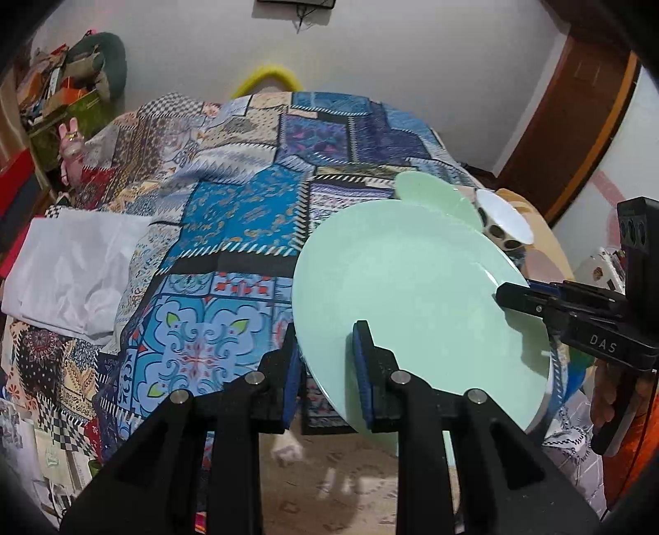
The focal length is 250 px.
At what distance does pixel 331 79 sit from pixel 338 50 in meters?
0.201

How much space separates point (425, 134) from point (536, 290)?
2.426ft

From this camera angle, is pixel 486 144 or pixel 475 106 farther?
pixel 486 144

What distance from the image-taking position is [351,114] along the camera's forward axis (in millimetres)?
681

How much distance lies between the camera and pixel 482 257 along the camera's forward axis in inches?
6.80

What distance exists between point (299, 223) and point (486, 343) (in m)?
0.251

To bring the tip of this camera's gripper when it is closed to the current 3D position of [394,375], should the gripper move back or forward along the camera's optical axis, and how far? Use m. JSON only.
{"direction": "back", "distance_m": 0.054}

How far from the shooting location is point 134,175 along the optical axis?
533 millimetres

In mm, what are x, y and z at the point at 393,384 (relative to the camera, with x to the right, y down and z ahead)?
(20, 38, 72)

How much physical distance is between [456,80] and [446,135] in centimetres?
49.5

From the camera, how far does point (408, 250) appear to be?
0.513 feet

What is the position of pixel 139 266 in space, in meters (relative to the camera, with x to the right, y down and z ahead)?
(-0.301, 0.000, 0.318)

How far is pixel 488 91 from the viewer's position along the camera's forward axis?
4.366 feet

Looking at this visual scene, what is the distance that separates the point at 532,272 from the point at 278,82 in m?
1.477

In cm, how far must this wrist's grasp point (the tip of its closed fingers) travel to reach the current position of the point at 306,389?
10.2

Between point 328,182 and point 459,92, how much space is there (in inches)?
69.73

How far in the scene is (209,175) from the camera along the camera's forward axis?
17.57 inches

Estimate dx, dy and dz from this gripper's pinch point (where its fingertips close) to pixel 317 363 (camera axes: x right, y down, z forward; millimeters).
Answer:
(-5, 7, -28)

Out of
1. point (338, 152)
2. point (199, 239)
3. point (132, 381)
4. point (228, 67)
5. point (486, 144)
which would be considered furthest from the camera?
point (486, 144)

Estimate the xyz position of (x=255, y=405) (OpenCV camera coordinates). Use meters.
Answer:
(-0.023, 0.043, 0.068)

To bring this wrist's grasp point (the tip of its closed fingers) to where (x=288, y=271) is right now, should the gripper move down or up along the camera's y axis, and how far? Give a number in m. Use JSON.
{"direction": "up", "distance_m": 0.029}

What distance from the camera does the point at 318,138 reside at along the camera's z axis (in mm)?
617

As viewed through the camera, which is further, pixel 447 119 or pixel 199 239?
pixel 447 119

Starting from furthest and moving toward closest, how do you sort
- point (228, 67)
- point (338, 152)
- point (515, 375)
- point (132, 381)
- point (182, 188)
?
point (228, 67) > point (338, 152) > point (182, 188) > point (132, 381) > point (515, 375)

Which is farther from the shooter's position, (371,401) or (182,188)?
(182,188)

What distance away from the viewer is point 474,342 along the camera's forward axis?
5.49 inches

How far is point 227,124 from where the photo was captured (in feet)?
1.863
